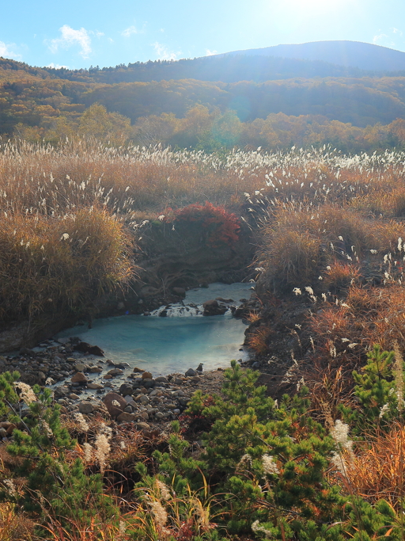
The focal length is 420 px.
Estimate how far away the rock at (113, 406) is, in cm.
439.1
